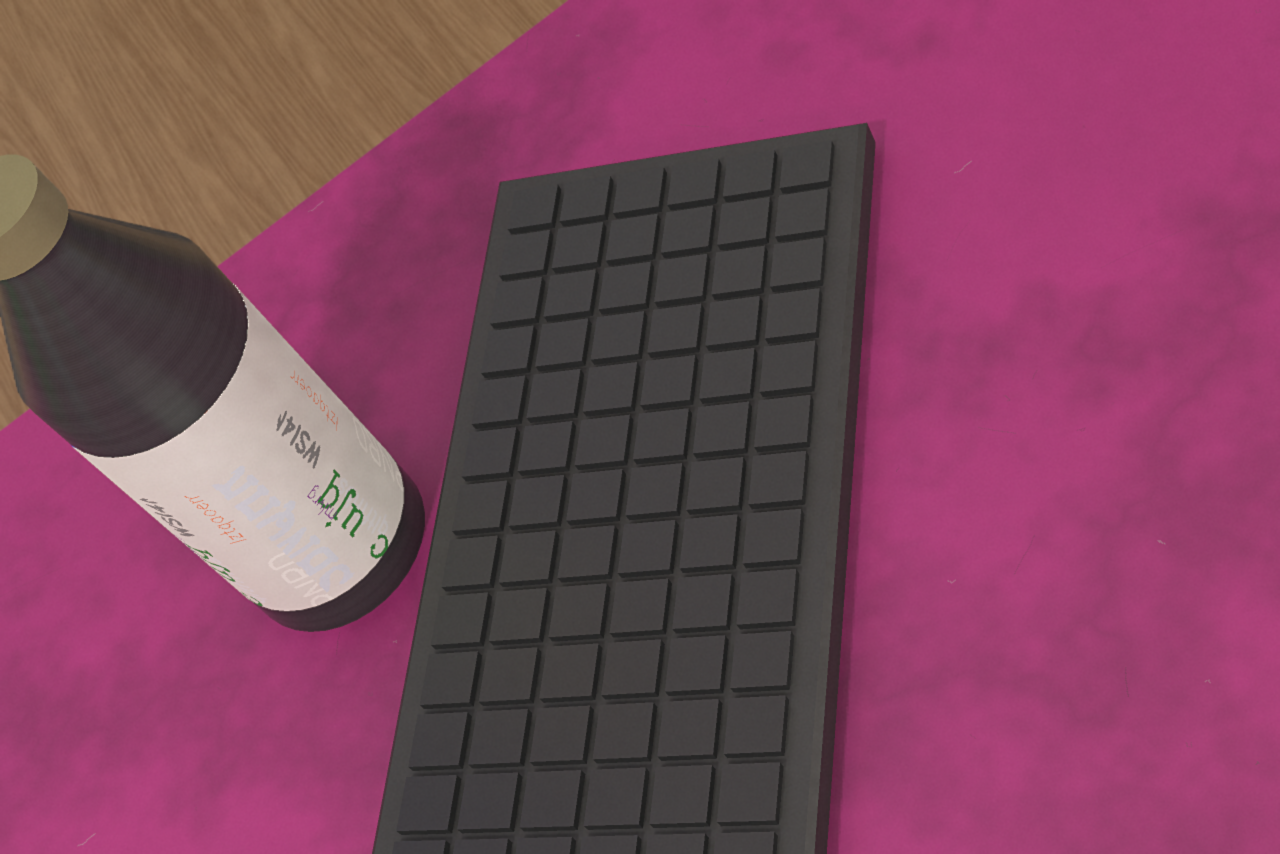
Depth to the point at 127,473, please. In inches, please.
The depth is 21.6 inches.

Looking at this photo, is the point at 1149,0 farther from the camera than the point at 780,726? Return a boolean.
true

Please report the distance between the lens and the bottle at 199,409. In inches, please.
Somewhere near 21.1 inches.

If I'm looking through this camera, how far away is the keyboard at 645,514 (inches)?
Its depth is about 22.9 inches.

